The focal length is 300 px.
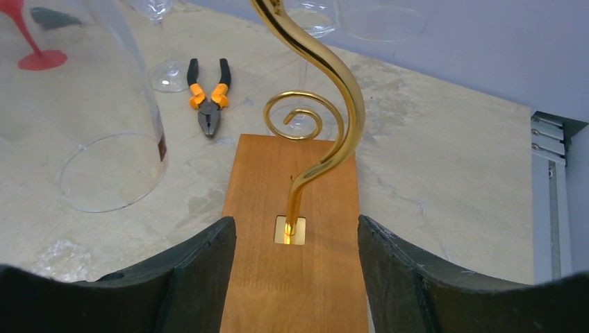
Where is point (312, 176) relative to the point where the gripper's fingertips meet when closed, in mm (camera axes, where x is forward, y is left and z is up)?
(35, -9, 23)

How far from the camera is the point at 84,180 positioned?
0.29 m

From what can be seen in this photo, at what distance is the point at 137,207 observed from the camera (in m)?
0.28

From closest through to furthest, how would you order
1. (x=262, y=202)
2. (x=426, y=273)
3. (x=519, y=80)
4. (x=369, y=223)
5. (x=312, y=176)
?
1. (x=426, y=273)
2. (x=369, y=223)
3. (x=312, y=176)
4. (x=262, y=202)
5. (x=519, y=80)

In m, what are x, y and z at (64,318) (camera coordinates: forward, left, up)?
(0.044, 0.035, -0.022)

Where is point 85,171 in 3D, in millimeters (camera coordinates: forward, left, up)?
(299, 215, -1)

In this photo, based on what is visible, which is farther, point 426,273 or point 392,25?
point 392,25

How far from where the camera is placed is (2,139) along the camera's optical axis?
0.32 meters

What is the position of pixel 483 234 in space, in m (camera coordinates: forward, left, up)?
(0.285, -0.175, -0.061)

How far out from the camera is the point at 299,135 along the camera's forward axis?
1.135ft

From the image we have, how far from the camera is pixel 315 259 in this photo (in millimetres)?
238

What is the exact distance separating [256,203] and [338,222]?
0.240ft

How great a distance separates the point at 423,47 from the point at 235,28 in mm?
290

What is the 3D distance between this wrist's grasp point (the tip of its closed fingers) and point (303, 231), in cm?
10.6

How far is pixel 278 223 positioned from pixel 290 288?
0.178 ft

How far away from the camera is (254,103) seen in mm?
377

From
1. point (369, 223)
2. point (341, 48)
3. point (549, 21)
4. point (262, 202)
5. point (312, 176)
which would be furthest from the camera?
point (341, 48)

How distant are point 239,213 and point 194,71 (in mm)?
224

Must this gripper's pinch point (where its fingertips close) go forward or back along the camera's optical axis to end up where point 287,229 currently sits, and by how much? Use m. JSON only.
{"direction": "forward", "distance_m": 0.097}

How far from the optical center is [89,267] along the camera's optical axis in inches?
9.56

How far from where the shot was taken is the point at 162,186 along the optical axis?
0.29 meters

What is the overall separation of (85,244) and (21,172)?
0.385ft

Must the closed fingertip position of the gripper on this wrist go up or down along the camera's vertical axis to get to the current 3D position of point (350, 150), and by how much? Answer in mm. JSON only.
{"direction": "up", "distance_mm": 37}

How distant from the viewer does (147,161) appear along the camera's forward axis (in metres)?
0.31

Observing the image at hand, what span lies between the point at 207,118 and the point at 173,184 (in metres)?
0.09

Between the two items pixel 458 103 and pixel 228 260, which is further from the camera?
pixel 458 103

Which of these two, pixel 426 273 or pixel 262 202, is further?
pixel 262 202
